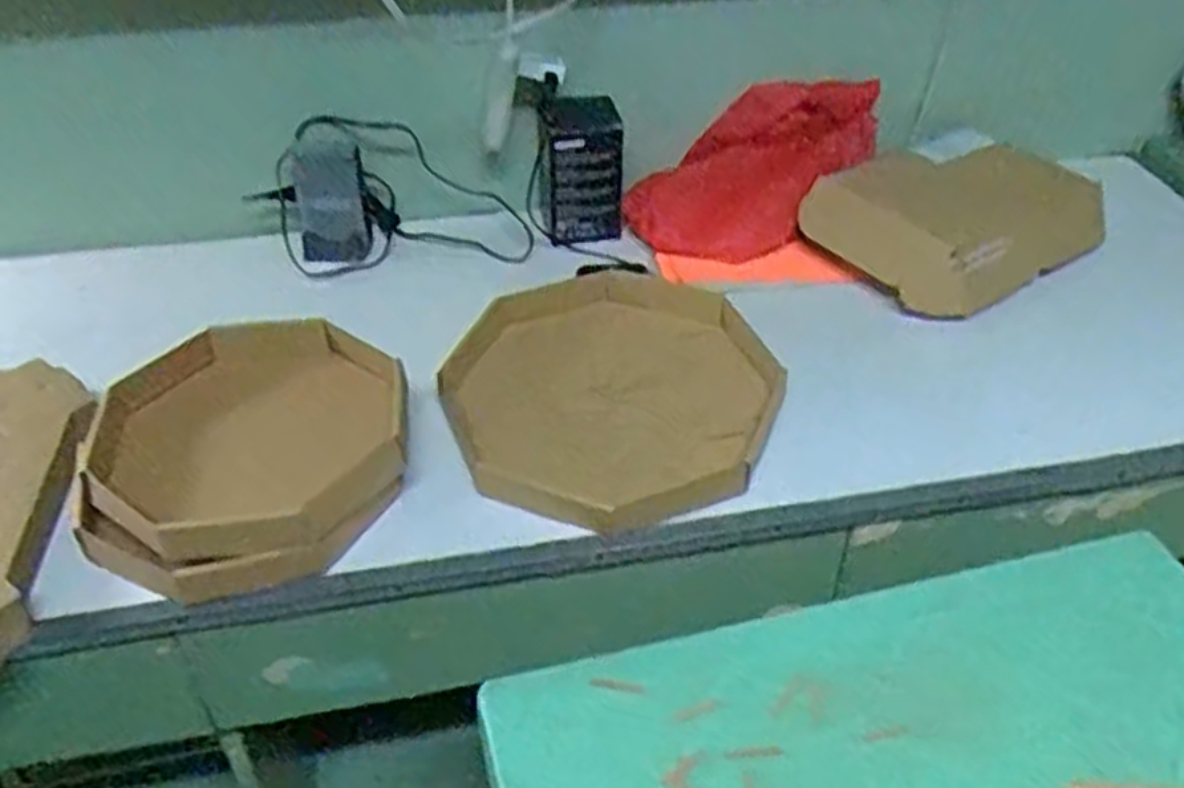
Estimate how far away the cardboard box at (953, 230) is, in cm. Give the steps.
Opposite edges: (798, 228), (1104, 204)
Actual size ≈ 34.8 cm
Apparent size = √((1104 − 798)² + (228 − 204)²) = 307 px
Focal length ≈ 1020 px
Distance = focal length × actual size / apparent size = 1020 × 34.8 / 307 = 115.6 cm
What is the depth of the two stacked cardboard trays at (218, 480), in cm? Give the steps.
Opposite edges: (80, 461), (406, 461)
Actual size ≈ 27.1 cm
Apparent size = 406 − 80 = 326 px
Distance = focal length × actual size / apparent size = 1020 × 27.1 / 326 = 84.8 cm
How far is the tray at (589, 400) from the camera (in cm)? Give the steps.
Opposite edges: (438, 400), (784, 400)
Actual size ≈ 32.6 cm
Apparent size = 784 − 438 = 346 px
Distance = focal length × actual size / apparent size = 1020 × 32.6 / 346 = 96.1 cm
